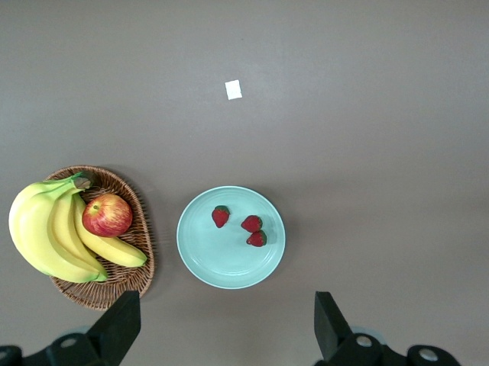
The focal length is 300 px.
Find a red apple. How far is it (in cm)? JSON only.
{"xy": [108, 215], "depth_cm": 48.4}
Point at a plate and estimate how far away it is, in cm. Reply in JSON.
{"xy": [216, 255], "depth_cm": 56.8}
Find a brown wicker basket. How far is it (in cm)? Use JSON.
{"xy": [92, 295], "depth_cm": 57.5}
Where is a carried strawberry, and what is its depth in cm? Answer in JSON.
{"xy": [252, 224], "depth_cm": 52.6}
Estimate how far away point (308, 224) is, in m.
0.555
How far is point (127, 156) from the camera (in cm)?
54.0
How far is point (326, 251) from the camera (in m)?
0.563
